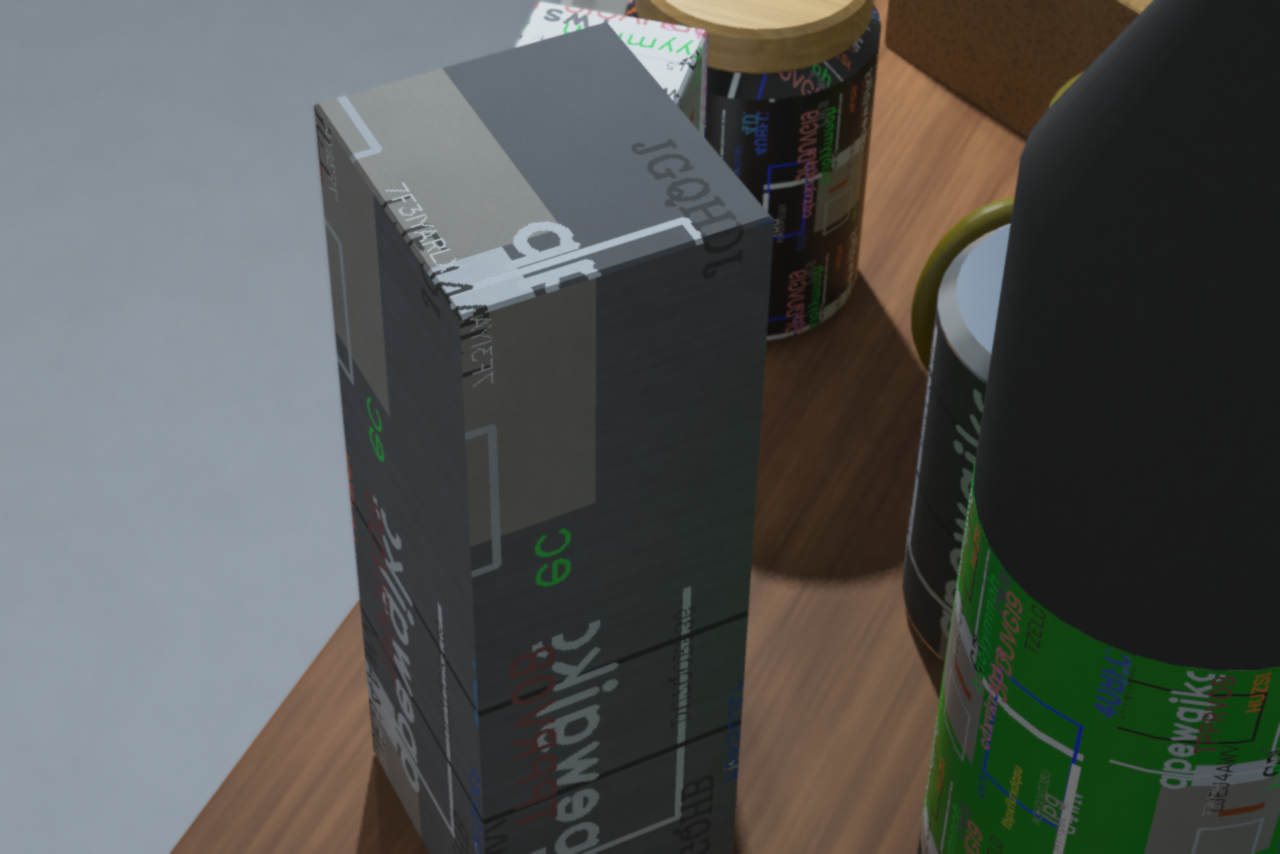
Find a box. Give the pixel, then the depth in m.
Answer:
(549, 446), 0.503 m

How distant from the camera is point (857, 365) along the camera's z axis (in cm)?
76.7

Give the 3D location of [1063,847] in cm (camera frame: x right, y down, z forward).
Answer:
(8.7, 8.6, 52.8)

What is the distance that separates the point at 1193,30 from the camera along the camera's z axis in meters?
0.423

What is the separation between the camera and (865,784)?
0.655 m

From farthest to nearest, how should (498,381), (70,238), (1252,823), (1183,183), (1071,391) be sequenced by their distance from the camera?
(70,238) → (1252,823) → (498,381) → (1071,391) → (1183,183)

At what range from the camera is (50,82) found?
2.063m

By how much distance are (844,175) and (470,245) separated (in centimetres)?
27.0

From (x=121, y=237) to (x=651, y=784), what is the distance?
1405 mm

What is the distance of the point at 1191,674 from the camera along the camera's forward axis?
1.580 ft

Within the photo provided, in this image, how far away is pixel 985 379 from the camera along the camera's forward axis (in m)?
0.608

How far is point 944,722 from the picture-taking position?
554 millimetres

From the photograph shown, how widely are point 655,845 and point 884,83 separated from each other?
342 mm

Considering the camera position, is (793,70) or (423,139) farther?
(793,70)

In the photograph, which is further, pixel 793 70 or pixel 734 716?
pixel 793 70

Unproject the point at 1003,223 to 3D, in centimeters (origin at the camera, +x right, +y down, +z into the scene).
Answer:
(9.7, -5.4, 68.4)

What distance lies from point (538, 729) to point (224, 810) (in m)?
0.121

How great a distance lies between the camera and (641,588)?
21.51 inches
